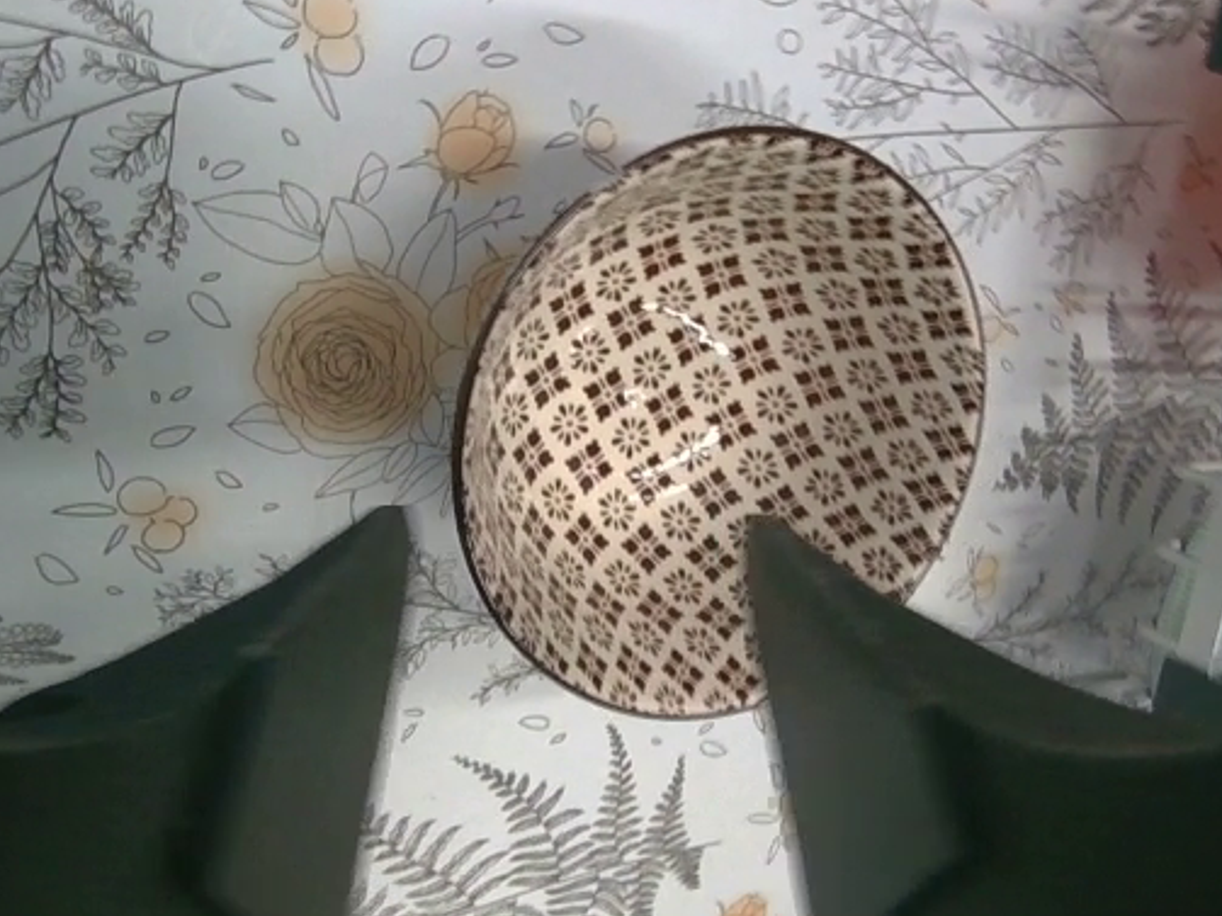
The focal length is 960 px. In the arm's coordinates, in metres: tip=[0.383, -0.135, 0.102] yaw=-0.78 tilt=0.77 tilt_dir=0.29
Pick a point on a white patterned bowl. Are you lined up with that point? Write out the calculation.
White patterned bowl: pixel (720, 421)
Going straight down, the gripper lands at: (474, 457)
Gap right in the picture ≈ 0.068 m
Gap up in the picture ≈ -0.002 m
Picture right, in the arm's axes = (cos(yaw), sin(yaw)) = (cos(-0.78), sin(-0.78)) = (0.711, -0.703)
Picture up, in the arm's axes = (-sin(yaw), cos(yaw)) = (0.703, 0.711)
Move = gap right · picture right + gap up · picture up = 0.068 · (0.711, -0.703) + (-0.002) · (0.703, 0.711) = (0.047, -0.049) m
Goal = tip + move = (0.383, -0.135) + (0.047, -0.049) = (0.430, -0.184) m
Distance to move = √(0.047² + (-0.049)²) = 0.068 m
Lined up (within 0.02 m)? 0.068 ≥ 0.02, so no
